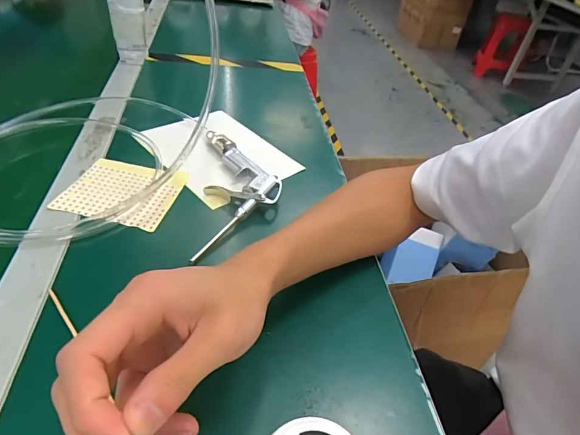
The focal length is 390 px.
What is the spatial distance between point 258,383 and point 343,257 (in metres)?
0.133

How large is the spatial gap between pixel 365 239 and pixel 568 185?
0.163 m

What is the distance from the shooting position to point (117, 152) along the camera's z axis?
588 mm

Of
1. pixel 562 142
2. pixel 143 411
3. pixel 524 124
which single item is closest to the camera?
pixel 143 411

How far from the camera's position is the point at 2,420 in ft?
0.820

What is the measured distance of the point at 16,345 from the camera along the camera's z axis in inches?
11.42

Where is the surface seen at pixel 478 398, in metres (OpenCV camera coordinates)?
(0.234, 0.225, 0.476)

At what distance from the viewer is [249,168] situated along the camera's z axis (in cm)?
46.8

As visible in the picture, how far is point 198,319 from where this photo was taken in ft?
0.677

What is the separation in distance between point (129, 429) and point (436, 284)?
0.648 meters

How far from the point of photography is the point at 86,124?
521 mm

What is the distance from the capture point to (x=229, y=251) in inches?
15.56

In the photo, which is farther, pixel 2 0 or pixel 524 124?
pixel 2 0

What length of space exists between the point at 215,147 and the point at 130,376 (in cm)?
35.1

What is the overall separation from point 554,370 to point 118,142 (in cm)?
58.8

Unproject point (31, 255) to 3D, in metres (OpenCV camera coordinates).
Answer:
(-0.233, 0.035, 0.352)

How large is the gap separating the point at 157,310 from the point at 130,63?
648 millimetres

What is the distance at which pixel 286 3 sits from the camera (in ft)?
5.427

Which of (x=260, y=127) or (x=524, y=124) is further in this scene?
(x=260, y=127)

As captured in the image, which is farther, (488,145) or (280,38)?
(280,38)

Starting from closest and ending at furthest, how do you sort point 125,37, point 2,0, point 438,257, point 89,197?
point 89,197
point 125,37
point 438,257
point 2,0

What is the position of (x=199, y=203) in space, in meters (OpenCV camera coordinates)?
(-0.102, -0.015, 0.436)

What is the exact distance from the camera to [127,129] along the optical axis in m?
0.521
